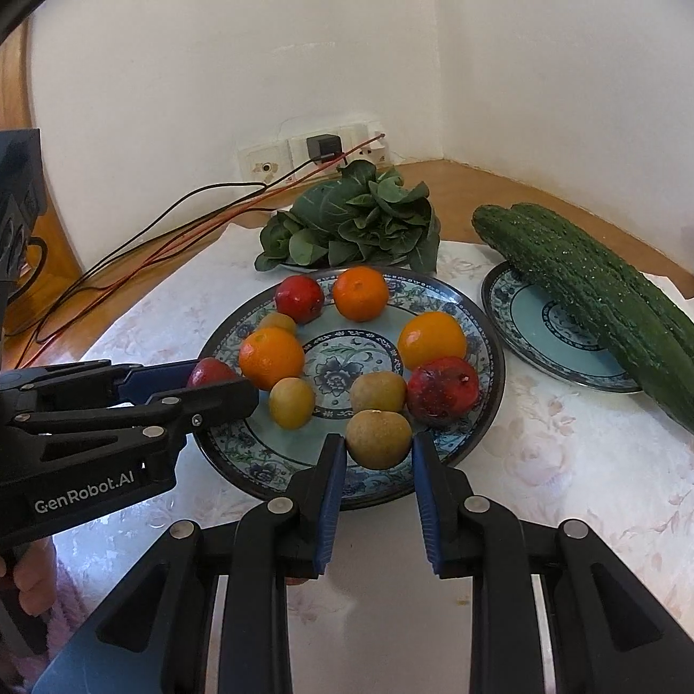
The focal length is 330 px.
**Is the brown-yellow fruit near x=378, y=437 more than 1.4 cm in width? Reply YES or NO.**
YES.

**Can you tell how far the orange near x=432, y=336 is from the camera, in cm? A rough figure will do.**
16 cm.

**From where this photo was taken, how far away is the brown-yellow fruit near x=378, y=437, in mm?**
113 mm.

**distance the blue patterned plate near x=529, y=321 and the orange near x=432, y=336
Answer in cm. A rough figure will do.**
9 cm.

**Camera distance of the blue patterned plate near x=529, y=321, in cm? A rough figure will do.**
21 cm.

